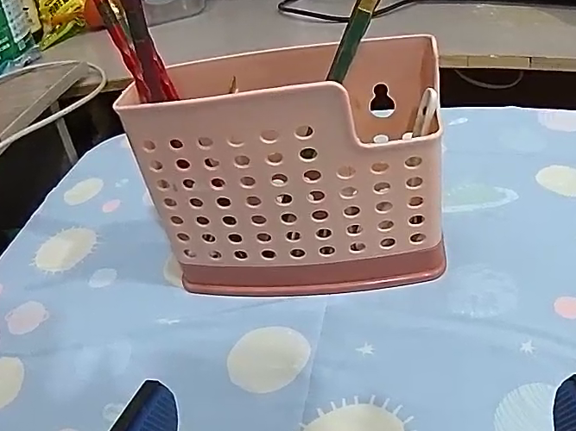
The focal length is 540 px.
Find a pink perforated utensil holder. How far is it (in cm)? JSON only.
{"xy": [294, 202], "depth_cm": 30.6}
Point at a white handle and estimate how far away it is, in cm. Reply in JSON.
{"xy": [423, 111], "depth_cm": 31.3}
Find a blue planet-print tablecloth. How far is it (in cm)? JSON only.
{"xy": [535, 288], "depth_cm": 33.2}
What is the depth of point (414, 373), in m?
0.293
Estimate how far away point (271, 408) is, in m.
0.285
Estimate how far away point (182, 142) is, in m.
0.283
